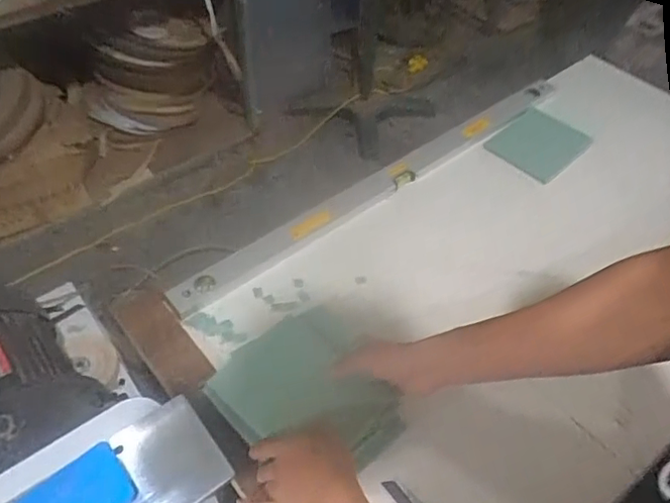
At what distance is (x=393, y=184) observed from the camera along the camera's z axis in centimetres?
114.2

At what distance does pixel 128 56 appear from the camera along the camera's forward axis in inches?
75.88

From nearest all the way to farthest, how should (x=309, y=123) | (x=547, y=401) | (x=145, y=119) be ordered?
(x=547, y=401), (x=145, y=119), (x=309, y=123)

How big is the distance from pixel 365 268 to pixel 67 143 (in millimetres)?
1365

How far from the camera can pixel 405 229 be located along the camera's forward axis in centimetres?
107.8

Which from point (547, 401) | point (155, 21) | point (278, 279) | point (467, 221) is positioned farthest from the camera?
point (155, 21)

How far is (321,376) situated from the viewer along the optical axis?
2.465 ft

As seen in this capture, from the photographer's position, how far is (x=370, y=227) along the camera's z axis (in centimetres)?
107.1

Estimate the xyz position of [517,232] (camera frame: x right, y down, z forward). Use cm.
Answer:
(34.6, -3.5, 108.6)

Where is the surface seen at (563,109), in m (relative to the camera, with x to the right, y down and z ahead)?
(0.521, -0.323, 1.302)

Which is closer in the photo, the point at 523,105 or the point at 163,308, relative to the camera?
the point at 163,308

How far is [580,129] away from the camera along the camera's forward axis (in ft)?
4.125

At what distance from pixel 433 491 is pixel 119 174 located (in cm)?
184.3

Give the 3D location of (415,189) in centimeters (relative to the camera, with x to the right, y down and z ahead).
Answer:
(16.1, -12.5, 114.8)

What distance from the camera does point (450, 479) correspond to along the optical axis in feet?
2.516

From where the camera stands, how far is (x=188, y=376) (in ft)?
2.738

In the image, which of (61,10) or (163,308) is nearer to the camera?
(163,308)

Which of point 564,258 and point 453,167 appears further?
point 453,167

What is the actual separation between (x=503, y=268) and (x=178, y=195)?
5.203 feet

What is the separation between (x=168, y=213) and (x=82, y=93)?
0.535 meters

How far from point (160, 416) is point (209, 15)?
5.059ft

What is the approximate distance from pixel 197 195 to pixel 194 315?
1.492m

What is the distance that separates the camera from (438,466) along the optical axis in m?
0.777
